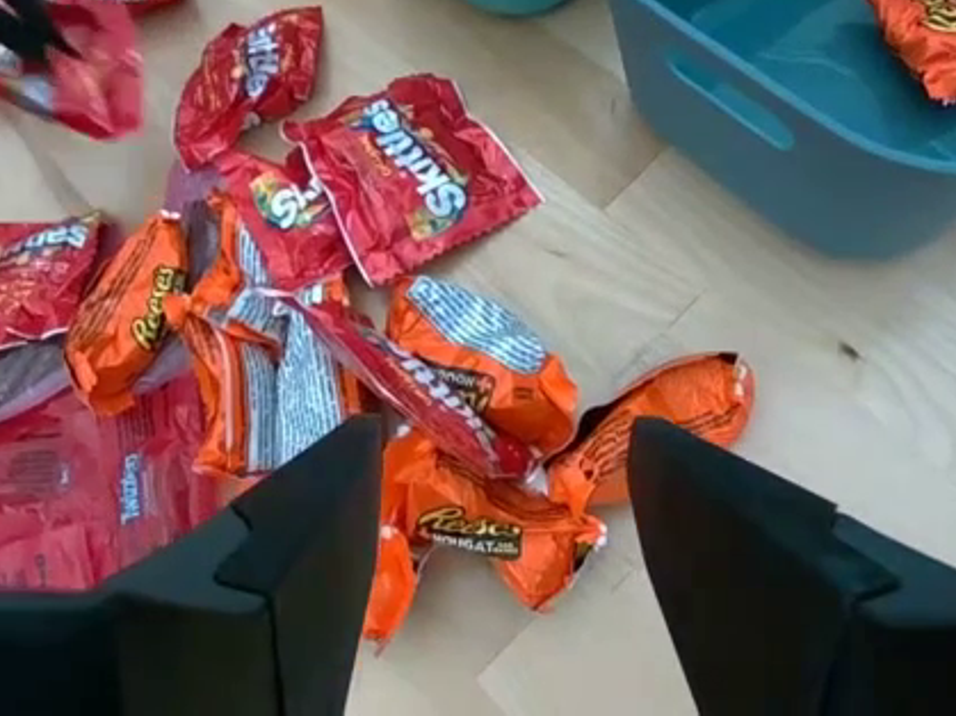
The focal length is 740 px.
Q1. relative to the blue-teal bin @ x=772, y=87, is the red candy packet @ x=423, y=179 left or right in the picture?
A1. left

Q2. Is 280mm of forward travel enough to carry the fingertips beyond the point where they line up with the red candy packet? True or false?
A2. true

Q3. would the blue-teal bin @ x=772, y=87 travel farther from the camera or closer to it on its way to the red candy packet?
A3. farther

